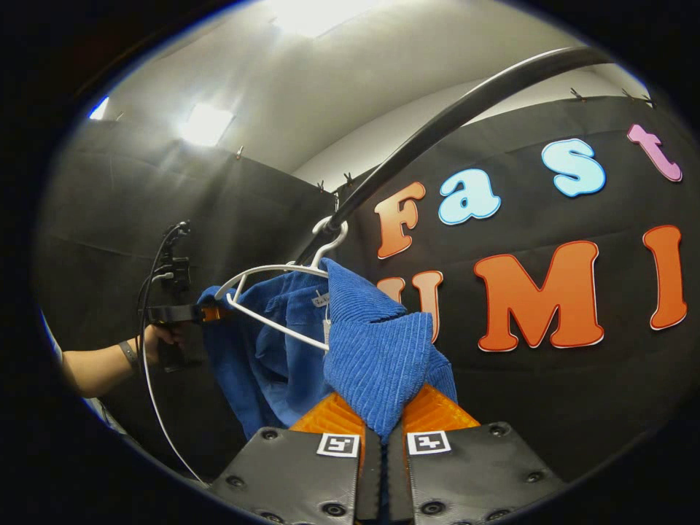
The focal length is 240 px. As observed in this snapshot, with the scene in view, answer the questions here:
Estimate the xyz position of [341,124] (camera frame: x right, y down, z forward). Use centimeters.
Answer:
(-14.2, -168.3, 209.9)

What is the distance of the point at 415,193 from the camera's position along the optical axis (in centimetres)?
86.6

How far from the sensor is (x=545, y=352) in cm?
39.2

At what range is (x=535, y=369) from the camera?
1.307ft

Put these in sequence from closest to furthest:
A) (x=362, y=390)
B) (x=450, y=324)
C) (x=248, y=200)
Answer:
(x=362, y=390), (x=450, y=324), (x=248, y=200)

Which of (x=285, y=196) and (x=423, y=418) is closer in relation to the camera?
(x=423, y=418)

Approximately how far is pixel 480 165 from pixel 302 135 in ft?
7.498

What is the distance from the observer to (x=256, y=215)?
3.481ft

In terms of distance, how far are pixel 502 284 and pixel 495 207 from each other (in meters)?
0.269

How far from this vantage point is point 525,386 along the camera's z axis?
0.403m

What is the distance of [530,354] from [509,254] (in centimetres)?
32.5

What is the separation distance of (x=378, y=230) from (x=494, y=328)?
2.162 ft

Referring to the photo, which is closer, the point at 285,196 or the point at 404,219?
the point at 404,219

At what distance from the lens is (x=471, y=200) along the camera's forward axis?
663 mm

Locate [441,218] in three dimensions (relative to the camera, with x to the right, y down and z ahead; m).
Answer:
(0.314, -0.177, 0.750)

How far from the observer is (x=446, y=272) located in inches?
27.63

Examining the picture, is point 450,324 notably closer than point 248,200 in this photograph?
Yes

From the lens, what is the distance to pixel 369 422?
0.075 metres

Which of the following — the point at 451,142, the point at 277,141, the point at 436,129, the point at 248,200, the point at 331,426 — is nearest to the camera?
the point at 331,426

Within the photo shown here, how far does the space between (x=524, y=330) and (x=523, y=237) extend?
0.952ft

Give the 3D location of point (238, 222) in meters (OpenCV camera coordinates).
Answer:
(-0.539, -0.216, 1.016)

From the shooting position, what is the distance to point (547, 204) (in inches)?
17.52

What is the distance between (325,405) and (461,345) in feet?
2.162
